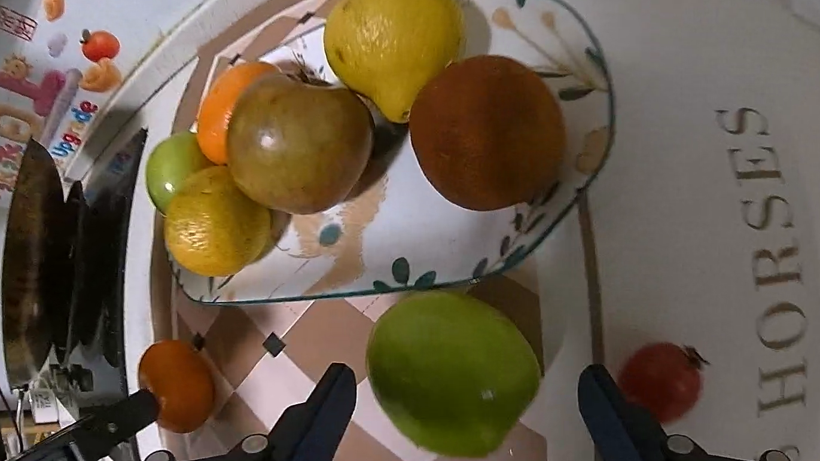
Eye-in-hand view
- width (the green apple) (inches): 2.2
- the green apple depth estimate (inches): 4.1
